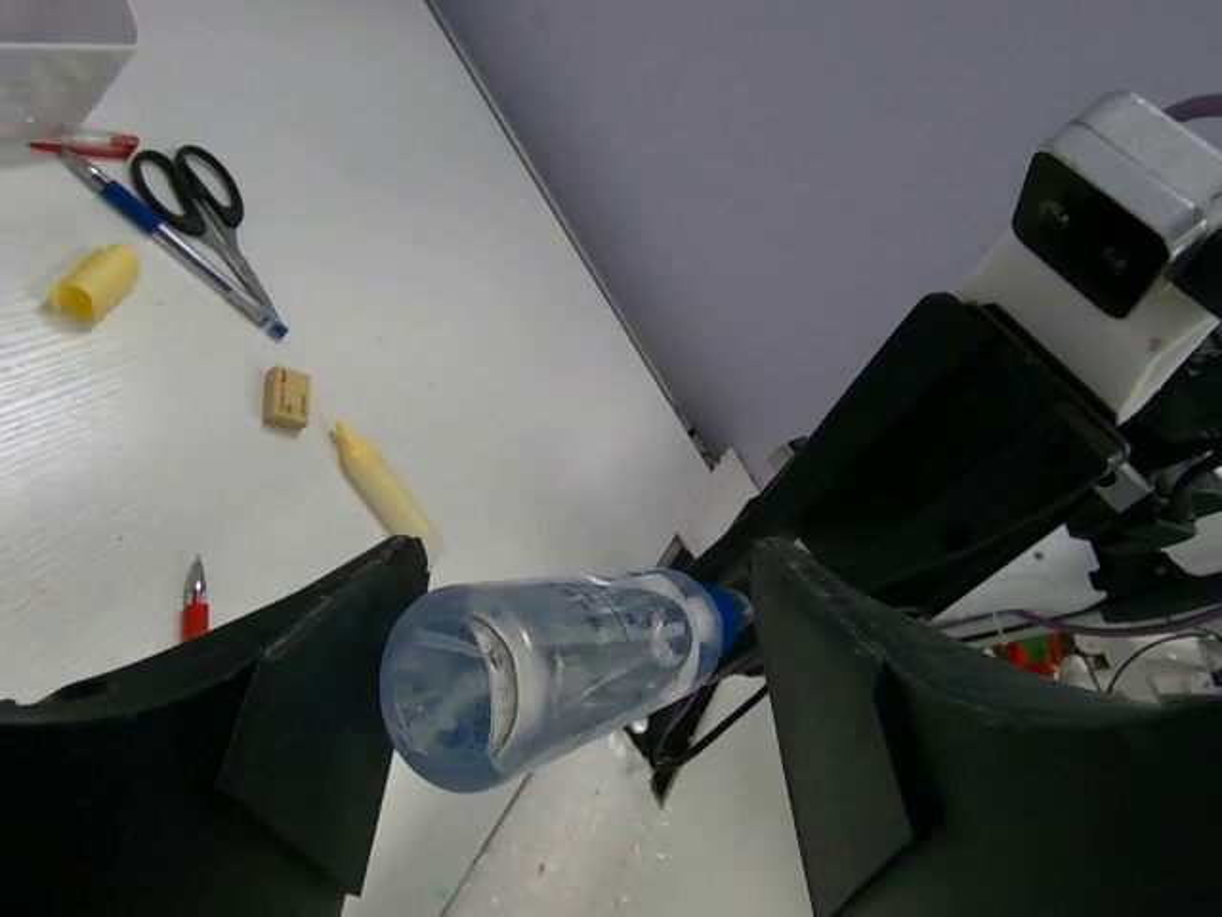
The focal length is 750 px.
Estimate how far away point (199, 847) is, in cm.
6.7
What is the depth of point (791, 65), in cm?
66.2
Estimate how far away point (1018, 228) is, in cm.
19.3
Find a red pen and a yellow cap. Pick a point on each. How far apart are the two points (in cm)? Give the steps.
Red pen: at (197, 587), depth ≈ 35.5 cm
Yellow cap: at (104, 277), depth ≈ 35.7 cm
Difference across the image ≈ 15.6 cm
Depth difference = 35.7 - 35.5 = 0.2 cm
Total distance = √(difference across the image² + depth difference²) = √(15.6² + 0.2²) = 15.6 cm
